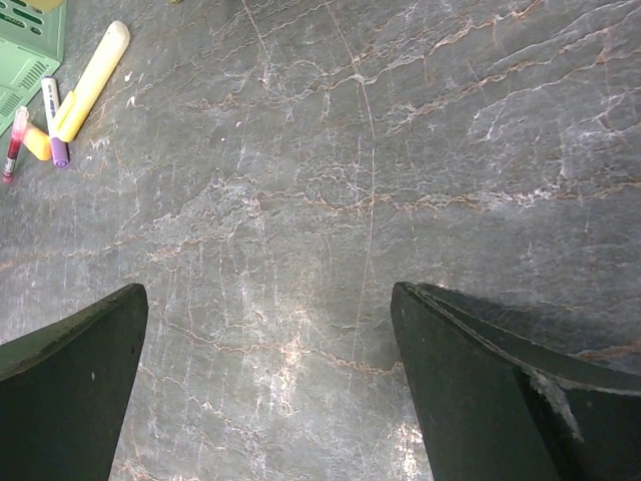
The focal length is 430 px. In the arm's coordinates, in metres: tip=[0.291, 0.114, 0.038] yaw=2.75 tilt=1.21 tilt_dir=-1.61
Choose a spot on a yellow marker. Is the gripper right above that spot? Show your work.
Yellow marker: pixel (77, 104)
Going straight down, the gripper lands at: (330, 295)
Gap right in the image ≈ -0.248 m
Gap up in the image ≈ 0.168 m
Image right, in the arm's axes = (cos(yaw), sin(yaw)) = (cos(2.75), sin(2.75)) = (-0.924, 0.382)
Image up, in the arm's axes = (-sin(yaw), cos(yaw)) = (-0.382, -0.924)
Move = gap right · image right + gap up · image up = -0.248 · (-0.924, 0.382) + 0.168 · (-0.382, -0.924) = (0.165, -0.250) m
Goal = tip + move = (0.291, 0.114) + (0.165, -0.250) = (0.456, -0.136) m
Length of the move = √(0.165² + (-0.250)²) = 0.300 m
Lined up (within 0.02 m)? 0.300 ≥ 0.02, so no
